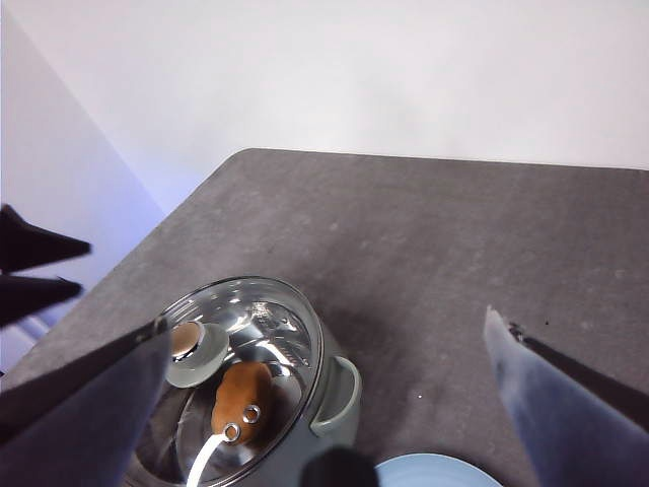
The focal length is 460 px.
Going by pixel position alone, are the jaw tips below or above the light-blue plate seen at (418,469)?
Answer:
Above.
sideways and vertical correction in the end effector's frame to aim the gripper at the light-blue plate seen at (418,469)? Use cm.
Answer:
8 centimetres right, then 30 centimetres down.
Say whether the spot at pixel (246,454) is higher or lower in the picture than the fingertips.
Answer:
Lower.
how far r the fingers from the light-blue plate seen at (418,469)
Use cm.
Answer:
Approximately 38 centimetres.
